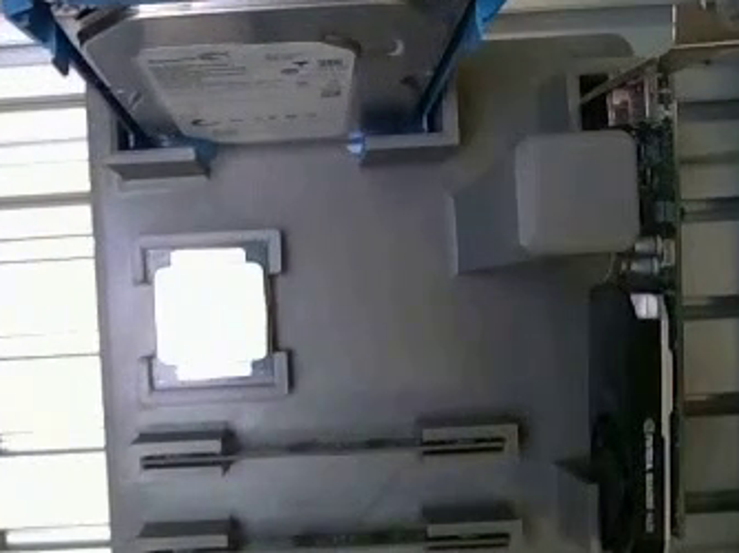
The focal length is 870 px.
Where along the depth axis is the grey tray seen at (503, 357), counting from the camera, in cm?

34.9 centimeters from the camera.

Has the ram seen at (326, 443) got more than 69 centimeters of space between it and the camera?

no

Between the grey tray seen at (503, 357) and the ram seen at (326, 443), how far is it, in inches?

My estimate is 3.1 inches.

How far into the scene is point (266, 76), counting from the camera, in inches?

9.9 inches or so.

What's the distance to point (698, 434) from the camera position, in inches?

Looks like 14.3 inches.

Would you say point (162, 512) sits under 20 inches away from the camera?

yes

